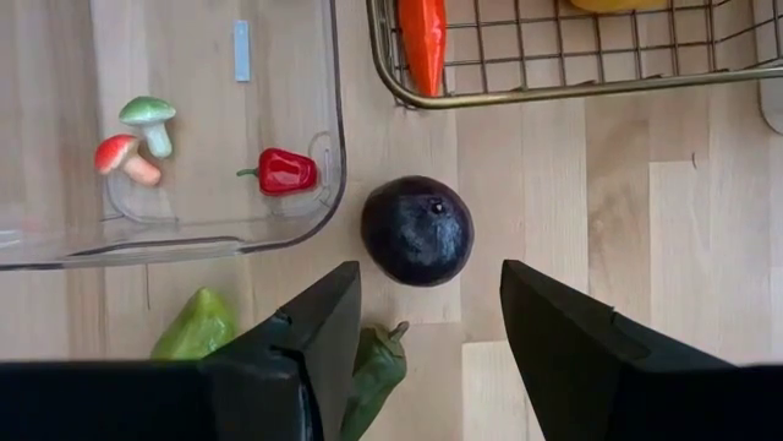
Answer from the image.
How far away is the round dark purple eggplant at 417,229 from the hand's fingertips?
Answer: About 4.4 in.
